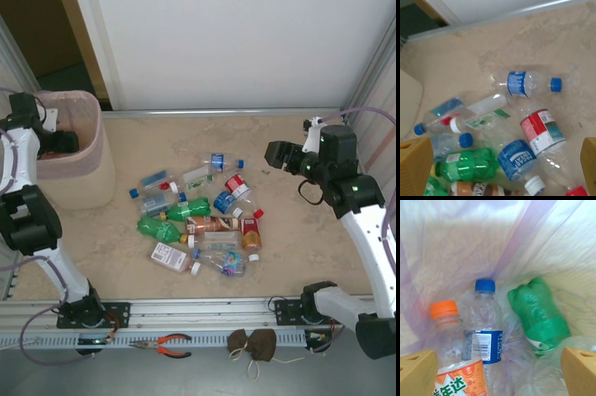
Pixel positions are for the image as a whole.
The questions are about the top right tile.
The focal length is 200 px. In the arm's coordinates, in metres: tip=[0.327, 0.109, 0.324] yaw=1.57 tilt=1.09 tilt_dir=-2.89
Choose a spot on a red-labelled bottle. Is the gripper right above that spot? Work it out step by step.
Red-labelled bottle: pixel (542, 131)
Where the gripper would land: (586, 184)
Error right in the picture ≈ -0.049 m
Error up in the picture ≈ 0.078 m
Picture right, in the arm's axes = (cos(yaw), sin(yaw)) = (cos(1.57), sin(1.57)) = (0.001, 1.000)
Picture up, in the arm's axes = (-sin(yaw), cos(yaw)) = (-1.000, 0.001)
Move = error right × picture right + error up × picture up = -0.049 × (0.001, 1.000) + 0.078 × (-1.000, 0.001) = (-0.078, -0.049) m
Goal = tip + move = (0.327, 0.109) + (-0.078, -0.049) = (0.249, 0.060) m
Length of the move = √((-0.078)² + (-0.049)²) = 0.092 m
Lined up (within 0.02 m)? 0.092 ≥ 0.02, so no
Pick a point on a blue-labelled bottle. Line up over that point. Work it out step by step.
Blue-labelled bottle: pixel (528, 82)
Where the gripper would land: (586, 184)
Error right in the picture ≈ -0.072 m
Error up in the picture ≈ 0.191 m
Picture right, in the arm's axes = (cos(yaw), sin(yaw)) = (cos(1.57), sin(1.57)) = (0.001, 1.000)
Picture up, in the arm's axes = (-sin(yaw), cos(yaw)) = (-1.000, 0.001)
Move = error right × picture right + error up × picture up = -0.072 × (0.001, 1.000) + 0.191 × (-1.000, 0.001) = (-0.191, -0.072) m
Goal = tip + move = (0.327, 0.109) + (-0.191, -0.072) = (0.136, 0.037) m
Length of the move = √((-0.191)² + (-0.072)²) = 0.204 m
Lined up before the move (within 0.02 m)? 0.204 ≥ 0.02, so no
